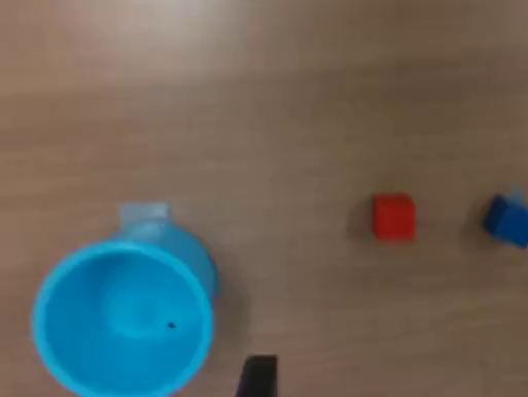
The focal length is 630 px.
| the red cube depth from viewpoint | 0.41 m |
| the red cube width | 0.03 m |
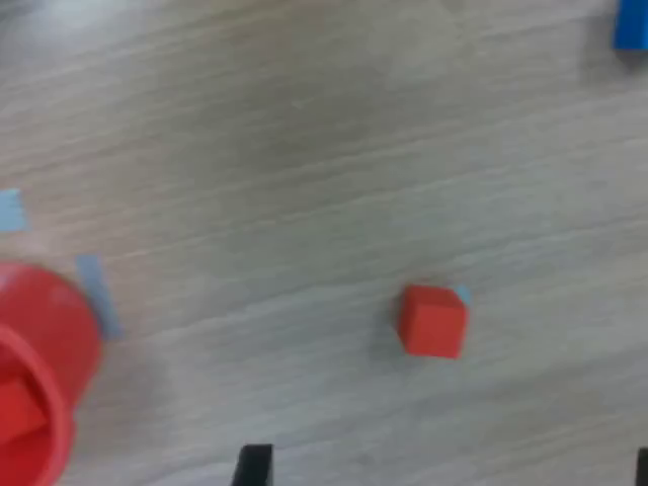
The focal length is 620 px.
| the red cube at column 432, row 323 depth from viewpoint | 0.28 m |
